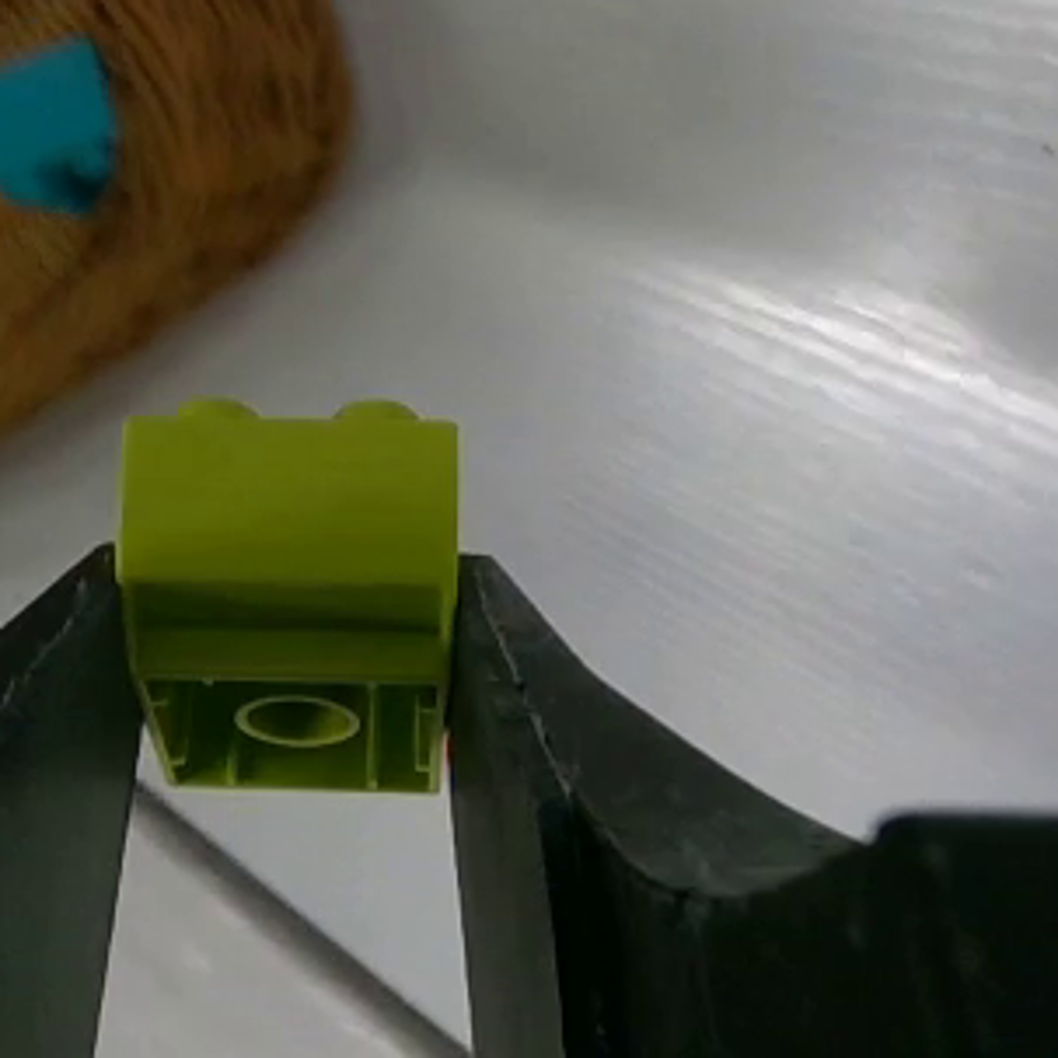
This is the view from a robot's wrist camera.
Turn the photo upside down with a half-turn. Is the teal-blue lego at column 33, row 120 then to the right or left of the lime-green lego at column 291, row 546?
right
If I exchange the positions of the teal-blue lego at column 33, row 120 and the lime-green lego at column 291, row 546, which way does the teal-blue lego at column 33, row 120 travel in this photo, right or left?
right
